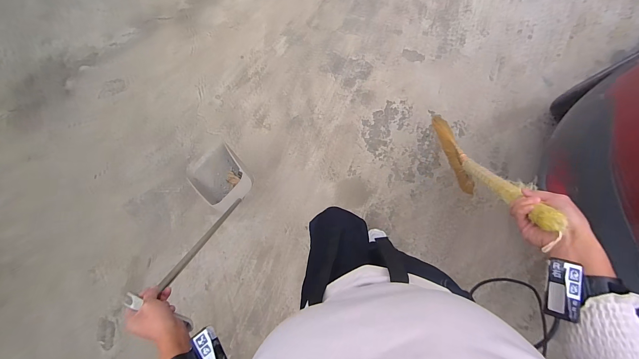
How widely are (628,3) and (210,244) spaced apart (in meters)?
2.339

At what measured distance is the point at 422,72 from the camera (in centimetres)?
139.5

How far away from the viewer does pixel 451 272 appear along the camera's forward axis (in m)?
1.285

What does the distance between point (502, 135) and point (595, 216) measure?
0.725m

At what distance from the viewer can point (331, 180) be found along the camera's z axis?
1.434 metres

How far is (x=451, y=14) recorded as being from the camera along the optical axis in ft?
4.561

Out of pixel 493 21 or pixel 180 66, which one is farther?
pixel 180 66

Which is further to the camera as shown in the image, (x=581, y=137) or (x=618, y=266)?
(x=581, y=137)

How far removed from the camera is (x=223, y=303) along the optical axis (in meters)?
1.464

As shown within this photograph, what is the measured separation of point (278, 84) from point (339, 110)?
384 millimetres

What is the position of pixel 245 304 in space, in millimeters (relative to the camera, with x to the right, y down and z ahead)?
(-391, 661, 1438)

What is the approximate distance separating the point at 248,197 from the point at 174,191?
0.467 meters

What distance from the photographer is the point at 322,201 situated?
143.2cm

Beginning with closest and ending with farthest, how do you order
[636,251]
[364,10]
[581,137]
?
[636,251] → [581,137] → [364,10]

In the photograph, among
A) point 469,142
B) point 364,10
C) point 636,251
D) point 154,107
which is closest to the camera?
point 636,251

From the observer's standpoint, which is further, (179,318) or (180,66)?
(180,66)

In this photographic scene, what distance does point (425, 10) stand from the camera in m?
1.416

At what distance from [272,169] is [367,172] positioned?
513mm

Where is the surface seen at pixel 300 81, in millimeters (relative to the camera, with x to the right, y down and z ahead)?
(-105, -540, 1507)

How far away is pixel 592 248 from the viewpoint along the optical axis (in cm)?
34.5

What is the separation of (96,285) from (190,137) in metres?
1.014

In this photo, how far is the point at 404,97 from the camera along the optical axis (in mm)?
1400

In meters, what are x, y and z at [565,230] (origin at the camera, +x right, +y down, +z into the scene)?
(0.325, 0.067, 0.360)
